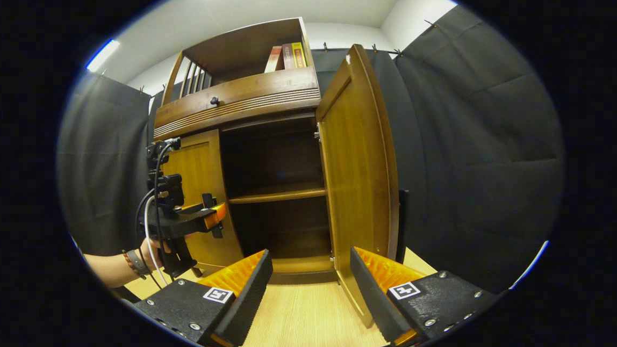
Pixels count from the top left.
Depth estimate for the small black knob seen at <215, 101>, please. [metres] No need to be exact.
Estimated at 0.40 metres.
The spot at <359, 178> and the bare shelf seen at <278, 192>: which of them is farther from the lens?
The bare shelf seen at <278, 192> is the farther one.
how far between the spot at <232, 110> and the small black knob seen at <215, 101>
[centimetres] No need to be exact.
Around 7 centimetres, point to point.
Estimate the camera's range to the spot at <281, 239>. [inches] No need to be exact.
Depth: 30 inches.
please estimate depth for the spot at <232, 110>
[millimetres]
426 millimetres from the camera.
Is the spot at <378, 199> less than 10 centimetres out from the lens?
no
